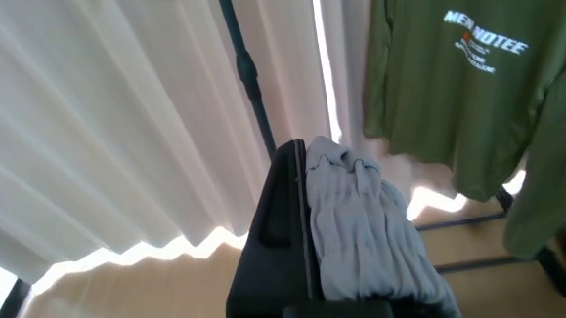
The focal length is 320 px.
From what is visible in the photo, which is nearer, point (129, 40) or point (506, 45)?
point (506, 45)

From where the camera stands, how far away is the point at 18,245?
125.8 cm

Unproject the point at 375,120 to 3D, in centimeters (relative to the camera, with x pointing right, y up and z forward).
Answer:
(25.4, 10.6, 88.4)

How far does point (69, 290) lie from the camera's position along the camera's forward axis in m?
1.37

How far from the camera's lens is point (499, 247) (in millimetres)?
1080

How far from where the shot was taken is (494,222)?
3.752ft

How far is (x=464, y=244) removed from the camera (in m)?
1.11

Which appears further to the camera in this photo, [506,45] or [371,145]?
[371,145]

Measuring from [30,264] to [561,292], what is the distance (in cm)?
193.8

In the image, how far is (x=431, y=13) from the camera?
0.58 meters

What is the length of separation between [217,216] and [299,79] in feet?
2.22

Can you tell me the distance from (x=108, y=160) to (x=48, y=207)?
36.4 cm

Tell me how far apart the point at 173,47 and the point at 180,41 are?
0.02m

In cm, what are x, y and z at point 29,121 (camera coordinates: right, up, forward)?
(-68.4, 10.1, 85.7)

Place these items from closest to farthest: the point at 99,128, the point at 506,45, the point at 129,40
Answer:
the point at 506,45, the point at 129,40, the point at 99,128

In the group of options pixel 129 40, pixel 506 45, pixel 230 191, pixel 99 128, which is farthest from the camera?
pixel 230 191

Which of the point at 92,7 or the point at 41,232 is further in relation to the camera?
the point at 41,232

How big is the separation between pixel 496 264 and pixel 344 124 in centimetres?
70.5

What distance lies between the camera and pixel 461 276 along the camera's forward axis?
1037 mm

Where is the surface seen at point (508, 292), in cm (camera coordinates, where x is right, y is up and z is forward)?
(70.2, -41.6, 97.9)

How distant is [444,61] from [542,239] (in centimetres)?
45.3

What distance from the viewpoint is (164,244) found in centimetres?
137.3

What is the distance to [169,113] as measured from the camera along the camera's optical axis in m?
0.85
